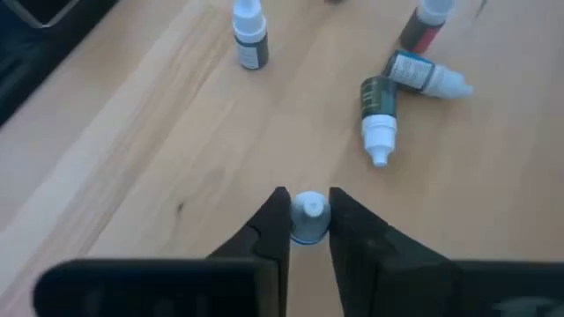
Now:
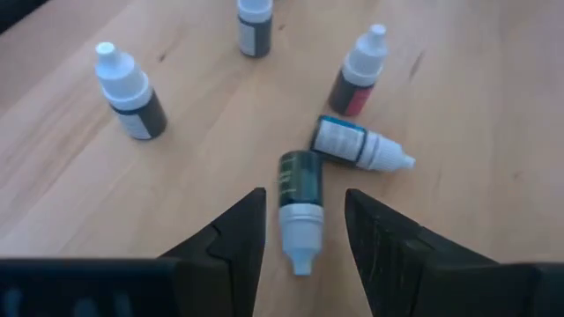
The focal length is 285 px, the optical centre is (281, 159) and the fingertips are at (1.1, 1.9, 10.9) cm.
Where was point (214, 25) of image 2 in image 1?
out of view
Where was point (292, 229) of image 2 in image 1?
[372, 132]
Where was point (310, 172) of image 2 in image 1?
[388, 92]
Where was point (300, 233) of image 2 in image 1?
[378, 135]
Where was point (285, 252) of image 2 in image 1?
[366, 149]
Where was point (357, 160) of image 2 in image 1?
[423, 89]
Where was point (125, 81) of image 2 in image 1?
[252, 20]
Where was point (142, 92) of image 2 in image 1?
[261, 29]
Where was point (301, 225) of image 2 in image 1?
[380, 129]
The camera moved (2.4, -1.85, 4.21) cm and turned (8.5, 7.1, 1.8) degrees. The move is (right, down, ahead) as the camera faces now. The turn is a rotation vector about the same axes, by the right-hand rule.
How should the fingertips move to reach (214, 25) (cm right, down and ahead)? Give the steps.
In image 1: out of view, so can't triangulate
Depth ≈ 17.6 cm
Right of the camera = (x - centre x) · depth / focal length = (214 - 281) · 17.6 / 285 = -4.1 cm
Down from the camera = (y - centre y) · depth / focal length = (25 - 159) · 17.6 / 285 = -8.3 cm
Offset = (right, down, depth) - fingertips = (-4.1, -8.3, 17.6) - (1.1, 1.9, 10.9) = (-5.2, -10.2, 6.7) cm
Is that point where the fingertips would close? no
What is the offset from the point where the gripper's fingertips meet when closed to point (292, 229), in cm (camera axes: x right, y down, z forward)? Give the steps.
In image 1: (372, 132)
Lens distortion: small
Without the rotation = (372, 132) rotated by (-8.5, -7.1, -1.8) degrees = (334, 172)
Disparity in y = 172 - 229 = -57 px
Pixels from centre = 172 - 159 = 13 px
Depth = (focal length · move down - pixels from centre · move ahead) / disparity = (285 · (-1.85) - 13 · 4.21) / (-57) = (-527.25 - 54.73) / (-57) = -581.98 / (-57) = 10.2 cm
Right of the camera = (x - centre x) · depth / focal length = (292 - 281) · 10.2 / 285 = 0.4 cm
Down from the camera = (y - centre y) · depth / focal length = (229 - 159) · 10.2 / 285 = 2.5 cm
Offset = (right, down, depth) - fingertips = (0.4, 2.5, 10.2) - (1.1, 1.9, 10.9) = (-0.7, 0.6, -0.7) cm
Is that point where the fingertips would close? yes
